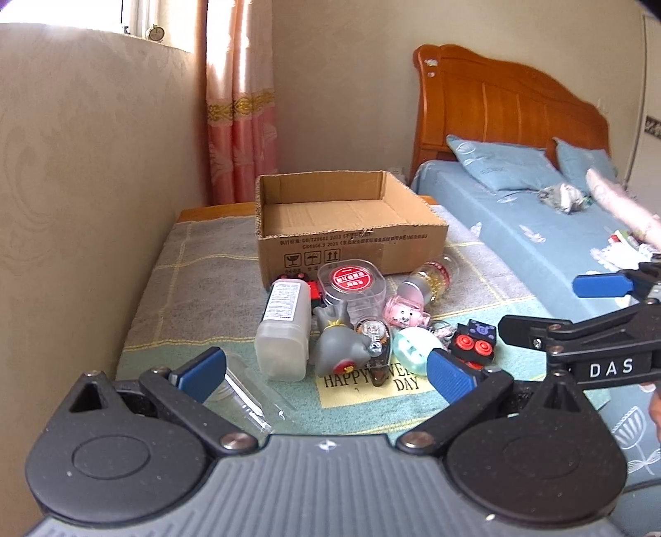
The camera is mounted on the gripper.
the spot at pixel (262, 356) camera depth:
262 mm.
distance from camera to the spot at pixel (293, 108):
1294 mm.
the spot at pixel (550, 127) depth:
1322 mm.
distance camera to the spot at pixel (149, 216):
433 mm.
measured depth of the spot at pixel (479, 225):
968 mm.
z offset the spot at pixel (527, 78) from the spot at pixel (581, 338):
1104 mm.
